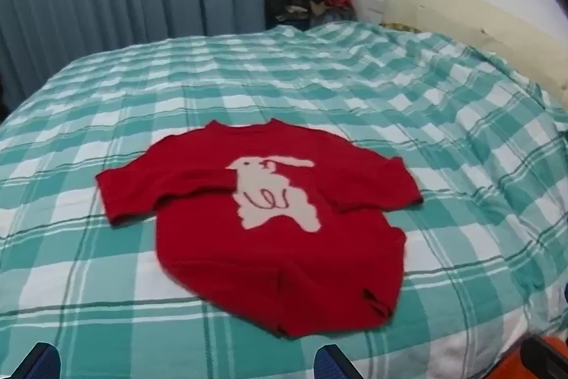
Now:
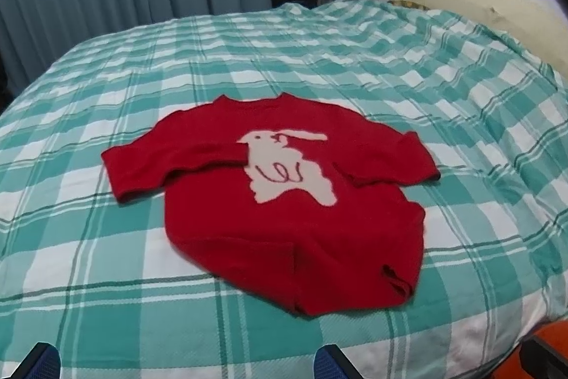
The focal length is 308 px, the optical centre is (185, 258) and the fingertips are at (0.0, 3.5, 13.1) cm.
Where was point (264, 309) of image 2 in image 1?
[249, 330]
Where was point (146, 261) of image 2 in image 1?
[137, 283]
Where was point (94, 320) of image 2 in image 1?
[87, 338]
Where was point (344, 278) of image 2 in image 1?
[325, 301]
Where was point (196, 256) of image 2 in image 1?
[184, 279]
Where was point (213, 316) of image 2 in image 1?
[201, 336]
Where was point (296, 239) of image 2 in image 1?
[281, 264]
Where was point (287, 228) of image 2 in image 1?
[272, 253]
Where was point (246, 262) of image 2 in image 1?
[232, 285]
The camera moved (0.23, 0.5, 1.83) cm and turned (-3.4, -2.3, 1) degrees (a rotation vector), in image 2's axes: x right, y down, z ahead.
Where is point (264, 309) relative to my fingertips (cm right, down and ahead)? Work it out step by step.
Same point in image 1: (249, 330)
Lens distortion: small
Corrected for the turn = (249, 330) rotated by (3.4, 2.3, -1) degrees = (262, 310)
Disparity in x = 262 − 264 = -2 px, too small to triangulate
Estimated depth ≈ 27.9 cm
Right of the camera ≈ 7.4 cm
Down from the camera ≈ 4.8 cm
Offset = (right, down, depth) − fingertips = (7.4, 4.8, 27.9) − (0.0, 3.5, 13.1) = (7.4, 1.3, 14.8) cm
Between the fingers? no
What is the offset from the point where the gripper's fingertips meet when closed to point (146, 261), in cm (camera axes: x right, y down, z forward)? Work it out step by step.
Same point in image 1: (137, 283)
Lens distortion: small
Corrected for the turn = (137, 283) rotated by (3.4, 2.3, -1) degrees = (150, 265)
Disparity in x = 150 − 146 = 4 px, too small to triangulate
Estimated depth ≈ 33.0 cm
Right of the camera = (x − centre x) × depth ÷ focal length = (146 − 185) × 33.0 ÷ 308 = -4.2 cm
Down from the camera = (y − centre y) × depth ÷ focal length = (261 − 258) × 33.0 ÷ 308 = 0.3 cm
Offset = (right, down, depth) − fingertips = (-4.2, 0.3, 33.0) − (0.0, 3.5, 13.1) = (-4.2, -3.2, 19.9) cm
Between the fingers? no
